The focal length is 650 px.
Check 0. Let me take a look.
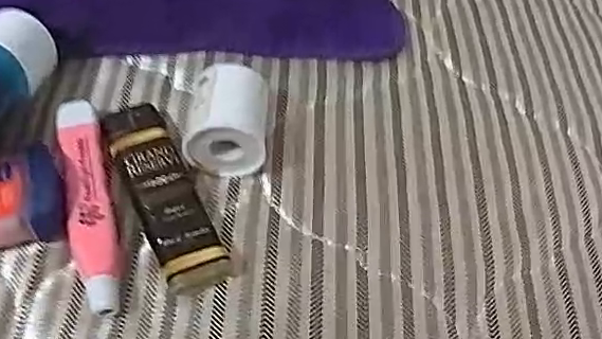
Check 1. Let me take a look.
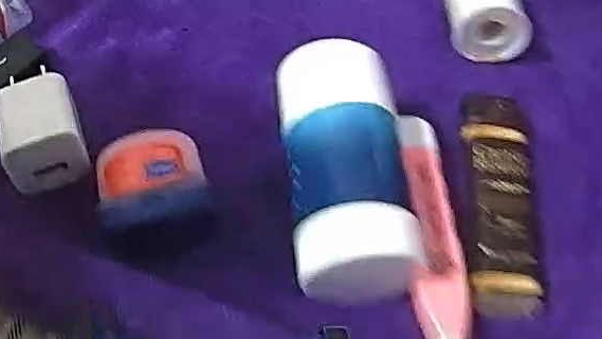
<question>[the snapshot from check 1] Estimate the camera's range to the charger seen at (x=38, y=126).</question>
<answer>It's 20.3 cm away.</answer>
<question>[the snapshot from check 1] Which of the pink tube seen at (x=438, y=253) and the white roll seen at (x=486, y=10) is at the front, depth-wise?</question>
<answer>It looks like the pink tube is nearer.</answer>
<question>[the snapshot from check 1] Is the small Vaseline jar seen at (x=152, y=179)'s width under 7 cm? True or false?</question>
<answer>true</answer>
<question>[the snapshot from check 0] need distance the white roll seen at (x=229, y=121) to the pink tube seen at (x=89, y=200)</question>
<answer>Roughly 5.6 cm in a straight line.</answer>
